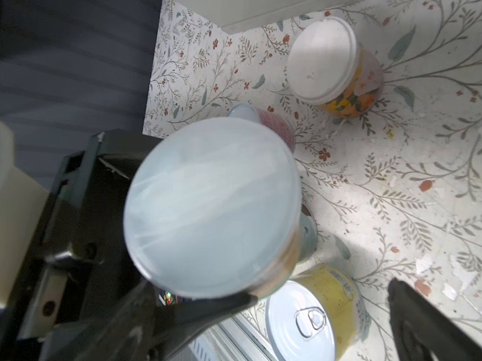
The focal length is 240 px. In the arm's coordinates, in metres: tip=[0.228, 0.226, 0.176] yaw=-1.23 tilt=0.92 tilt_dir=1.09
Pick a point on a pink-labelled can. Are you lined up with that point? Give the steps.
Pink-labelled can: at (242, 110)
Spot straight below the gripper: (271, 294)
Error right in the picture ~ -0.134 m
Error up in the picture ~ 0.131 m
Picture right, in the arm's axes = (cos(yaw), sin(yaw)) = (cos(-1.23), sin(-1.23)) = (0.334, -0.942)
Picture up, in the arm's axes = (-sin(yaw), cos(yaw)) = (0.942, 0.334)
Move = error right * picture right + error up * picture up = -0.134 * (0.334, -0.942) + 0.131 * (0.942, 0.334) = (0.079, 0.170) m
Goal = tip + move = (0.228, 0.226) + (0.079, 0.170) = (0.307, 0.396) m
Distance to move = sqrt(0.079**2 + 0.170**2) = 0.187 m
Lined up (within 0.02 m)? 0.187 >= 0.02, so no
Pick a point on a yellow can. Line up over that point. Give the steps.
Yellow can: at (317, 319)
Spot straight below the gripper: (271, 294)
Error right in the picture ~ -0.045 m (measured parallel to the ground, though from here the point appears right of the landing spot)
Error up in the picture ~ -0.056 m
Picture right, in the arm's axes = (cos(yaw), sin(yaw)) = (cos(-1.23), sin(-1.23)) = (0.334, -0.942)
Picture up, in the arm's axes = (-sin(yaw), cos(yaw)) = (0.942, 0.334)
Move = error right * picture right + error up * picture up = -0.045 * (0.334, -0.942) + (-0.056) * (0.942, 0.334) = (-0.068, 0.024) m
Goal = tip + move = (0.228, 0.226) + (-0.068, 0.024) = (0.160, 0.250) m
Distance to move = sqrt((-0.068)**2 + 0.024**2) = 0.072 m
Lined up already (within 0.02 m)? 0.072 >= 0.02, so no
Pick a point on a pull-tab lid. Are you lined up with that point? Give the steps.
Pull-tab lid: at (296, 319)
Spot straight below the gripper: (271, 294)
Error right in the picture ~ -0.067 m (measured parallel to the ground, though from here the point appears right of the landing spot)
Error up in the picture ~ -0.062 m
Picture right, in the arm's axes = (cos(yaw), sin(yaw)) = (cos(-1.23), sin(-1.23)) = (0.334, -0.942)
Picture up, in the arm's axes = (-sin(yaw), cos(yaw)) = (0.942, 0.334)
Move = error right * picture right + error up * picture up = -0.067 * (0.334, -0.942) + (-0.062) * (0.942, 0.334) = (-0.081, 0.042) m
Goal = tip + move = (0.228, 0.226) + (-0.081, 0.042) = (0.147, 0.268) m
Distance to move = sqrt((-0.081)**2 + 0.042**2) = 0.091 m
Lined up (within 0.02 m)? 0.091 >= 0.02, so no
